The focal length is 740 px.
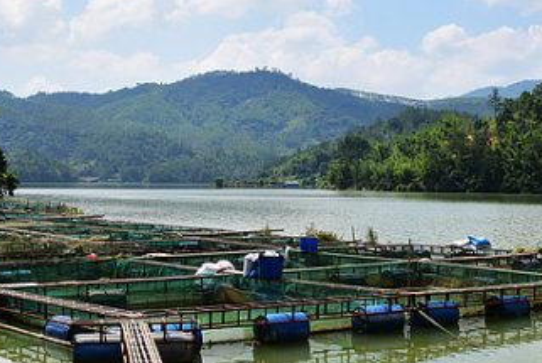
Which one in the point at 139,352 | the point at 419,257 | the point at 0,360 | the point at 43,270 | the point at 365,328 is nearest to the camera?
the point at 139,352

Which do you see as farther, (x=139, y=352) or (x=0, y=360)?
(x=0, y=360)

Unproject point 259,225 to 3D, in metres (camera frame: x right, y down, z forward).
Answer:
(-1.07, 3.87, 66.04)

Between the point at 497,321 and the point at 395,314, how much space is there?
403 cm

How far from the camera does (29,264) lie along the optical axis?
84.8ft

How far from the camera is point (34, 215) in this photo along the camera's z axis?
49.0 m

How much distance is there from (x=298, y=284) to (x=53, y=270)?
8.47 metres

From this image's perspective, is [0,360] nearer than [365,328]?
Yes

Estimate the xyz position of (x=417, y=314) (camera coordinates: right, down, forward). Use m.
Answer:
(4.05, 3.66, 20.69)

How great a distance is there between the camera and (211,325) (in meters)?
18.1

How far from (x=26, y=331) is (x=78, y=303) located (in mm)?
1565

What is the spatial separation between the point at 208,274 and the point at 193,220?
176 feet

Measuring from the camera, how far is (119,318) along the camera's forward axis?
16.9 meters

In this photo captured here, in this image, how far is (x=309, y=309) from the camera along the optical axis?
69.6ft

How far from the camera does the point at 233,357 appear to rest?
1737 cm

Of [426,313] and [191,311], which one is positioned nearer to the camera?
[191,311]

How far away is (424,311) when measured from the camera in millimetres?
20850

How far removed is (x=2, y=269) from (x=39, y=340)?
720cm

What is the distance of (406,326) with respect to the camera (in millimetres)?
21158

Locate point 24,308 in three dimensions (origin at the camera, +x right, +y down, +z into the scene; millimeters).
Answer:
(-6873, 3512, 20692)

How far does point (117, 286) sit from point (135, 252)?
8.06 meters

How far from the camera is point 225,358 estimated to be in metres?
17.2

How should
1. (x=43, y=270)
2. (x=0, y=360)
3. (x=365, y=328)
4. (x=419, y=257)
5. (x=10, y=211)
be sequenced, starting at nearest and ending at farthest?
(x=0, y=360) → (x=365, y=328) → (x=43, y=270) → (x=419, y=257) → (x=10, y=211)
